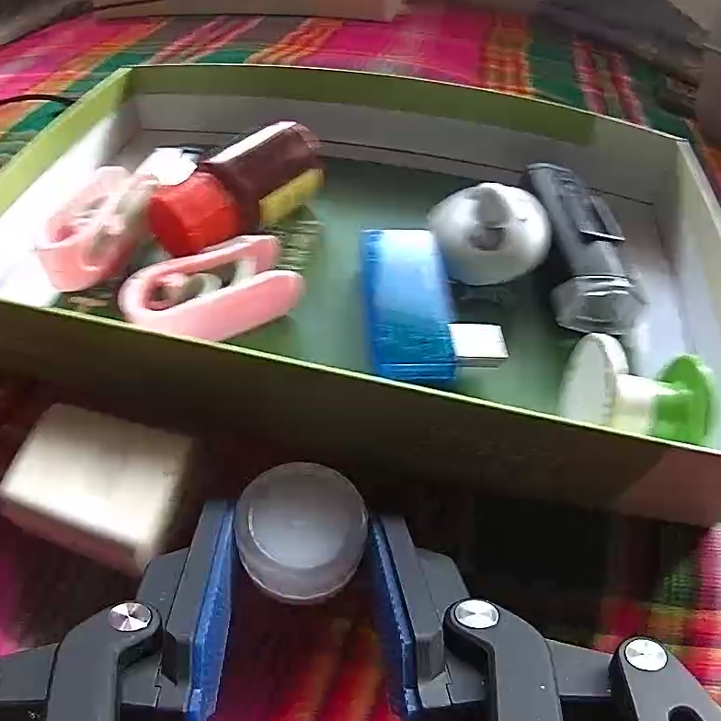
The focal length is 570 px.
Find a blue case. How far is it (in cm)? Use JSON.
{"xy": [402, 274], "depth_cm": 15.5}
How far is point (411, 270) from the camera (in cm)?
15.5
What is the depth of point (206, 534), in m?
0.103
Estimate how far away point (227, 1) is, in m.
0.368
